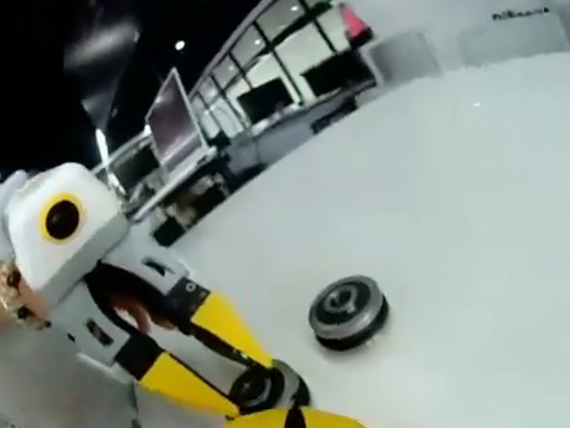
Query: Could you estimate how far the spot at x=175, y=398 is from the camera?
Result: Roughly 0.117 m.
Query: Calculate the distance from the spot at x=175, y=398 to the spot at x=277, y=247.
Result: Roughly 0.206 m.
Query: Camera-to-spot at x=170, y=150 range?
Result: About 0.866 m from the camera.
